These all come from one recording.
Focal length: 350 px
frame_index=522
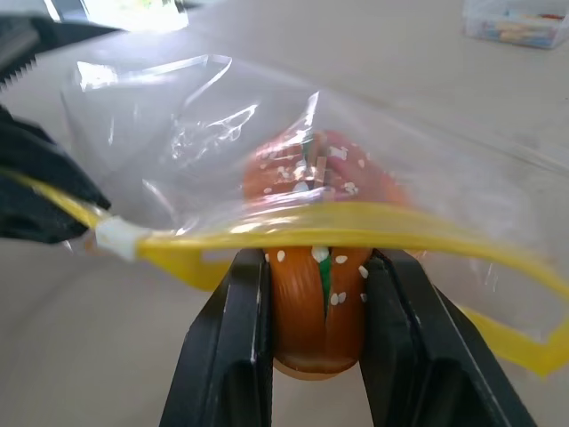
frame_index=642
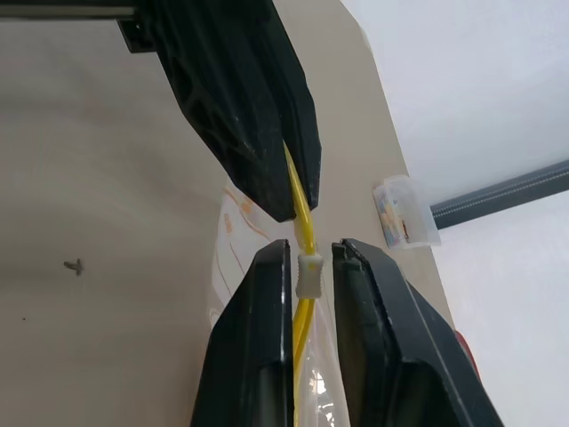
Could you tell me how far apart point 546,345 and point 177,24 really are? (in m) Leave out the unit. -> 0.874
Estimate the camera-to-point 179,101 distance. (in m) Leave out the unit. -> 0.105
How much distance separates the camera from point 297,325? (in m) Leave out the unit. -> 0.096
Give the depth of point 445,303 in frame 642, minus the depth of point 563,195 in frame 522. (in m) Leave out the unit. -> 0.410
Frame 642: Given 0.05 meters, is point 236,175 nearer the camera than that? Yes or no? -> no
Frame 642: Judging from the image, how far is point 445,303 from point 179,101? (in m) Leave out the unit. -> 0.617
